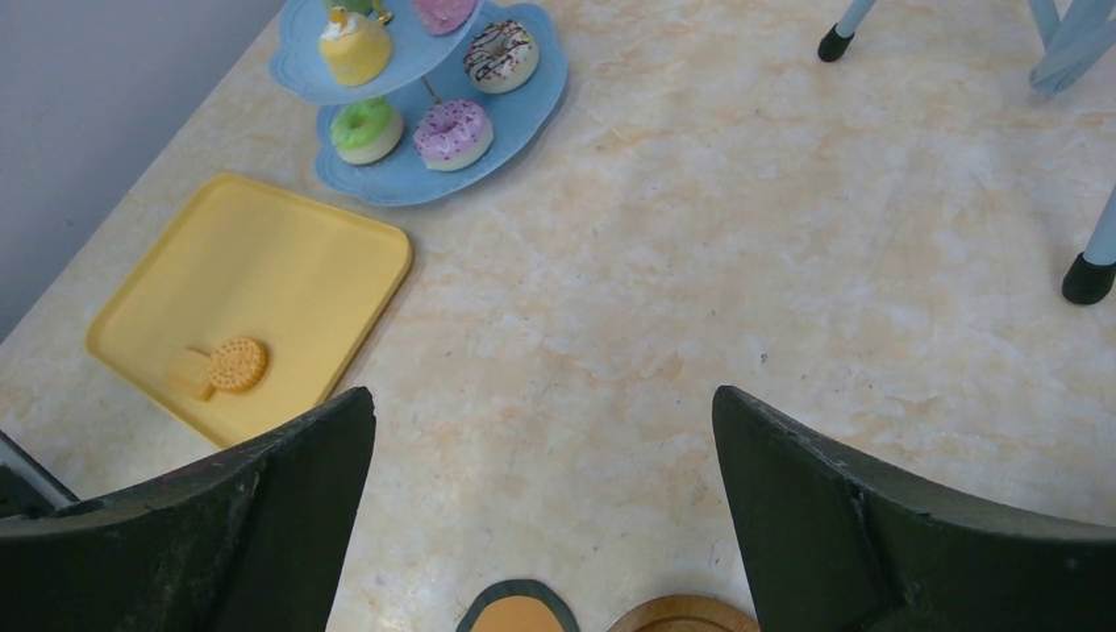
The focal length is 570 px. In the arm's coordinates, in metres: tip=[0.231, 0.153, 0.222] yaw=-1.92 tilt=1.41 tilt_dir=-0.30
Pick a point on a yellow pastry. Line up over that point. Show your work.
Yellow pastry: pixel (354, 42)
Going straight down, the gripper lands at: (658, 535)
Gap right in the image ~ -0.177 m
Gap up in the image ~ 0.337 m
Image right, in the arm's axes = (cos(yaw), sin(yaw)) = (cos(-1.92), sin(-1.92)) = (-0.342, -0.940)
Image up, in the arm's axes = (-sin(yaw), cos(yaw)) = (0.940, -0.342)
Move = gap right * image right + gap up * image up = -0.177 * (-0.342, -0.940) + 0.337 * (0.940, -0.342) = (0.377, 0.051) m
Target = tip + move = (0.231, 0.153) + (0.377, 0.051) = (0.608, 0.204) m
Distance to move = sqrt(0.377**2 + 0.051**2) = 0.380 m
Lined up before the move (within 0.02 m)? 0.380 >= 0.02, so no
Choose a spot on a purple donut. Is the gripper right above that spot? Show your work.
Purple donut: pixel (452, 125)
Going straight down, the gripper lands at: (658, 535)
Gap right in the image ~ -0.138 m
Gap up in the image ~ 0.330 m
Image right, in the arm's axes = (cos(yaw), sin(yaw)) = (cos(-1.92), sin(-1.92)) = (-0.342, -0.940)
Image up, in the arm's axes = (-sin(yaw), cos(yaw)) = (0.940, -0.342)
Move = gap right * image right + gap up * image up = -0.138 * (-0.342, -0.940) + 0.330 * (0.940, -0.342) = (0.357, 0.017) m
Target = tip + move = (0.231, 0.153) + (0.357, 0.017) = (0.588, 0.170) m
Distance to move = sqrt(0.357**2 + 0.017**2) = 0.357 m
Lined up (within 0.02 m)? 0.357 >= 0.02, so no
